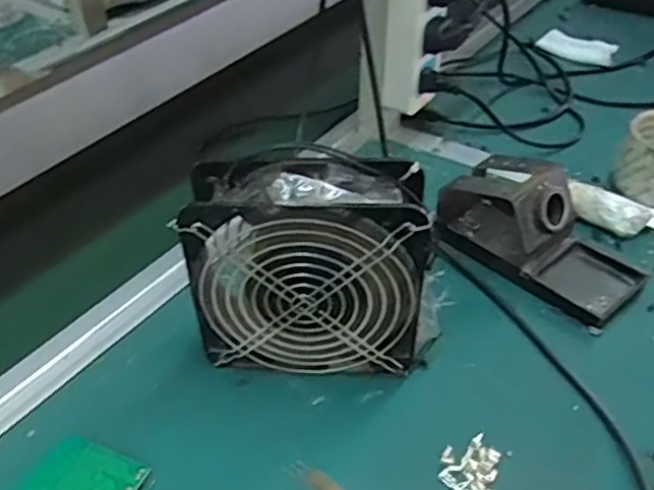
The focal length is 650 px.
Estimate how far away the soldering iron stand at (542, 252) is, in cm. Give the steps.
Endpoints: (447, 184), (639, 294)
Physical size: about 17.8 cm
Size in pixels = sqrt((639 - 447)^2 + (294 - 184)^2) = 221 px
Distance from the camera = focal length * physical size / size in pixels = 650 * 17.8 / 221 = 52.4 cm
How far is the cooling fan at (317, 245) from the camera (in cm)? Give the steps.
Endpoints: (170, 226), (432, 224)
Physical size: about 17.5 cm
Size in pixels = sqrt((432 - 170)^2 + (226 - 224)^2) = 262 px
Distance from the camera = focal length * physical size / size in pixels = 650 * 17.5 / 262 = 43.4 cm
